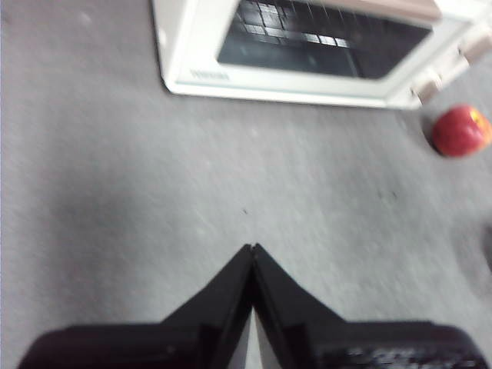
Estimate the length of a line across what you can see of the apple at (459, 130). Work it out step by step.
Actual span ≈ 7.0 cm
Opposite edges: (446, 111), (473, 152)
Span in pixels = √((473 - 446)² + (152 - 111)²) = 49 px
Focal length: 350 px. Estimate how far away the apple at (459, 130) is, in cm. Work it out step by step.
Distance = focal length × actual span / span in pixels = 350 × 7.0 / 49 = 50.0 cm
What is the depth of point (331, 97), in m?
0.452
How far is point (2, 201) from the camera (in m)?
0.295
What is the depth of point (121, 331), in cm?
5.6
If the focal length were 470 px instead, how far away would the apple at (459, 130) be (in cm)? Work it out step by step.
Distance = focal length × actual span / span in pixels = 470 × 7.0 / 49 = 67.1 cm
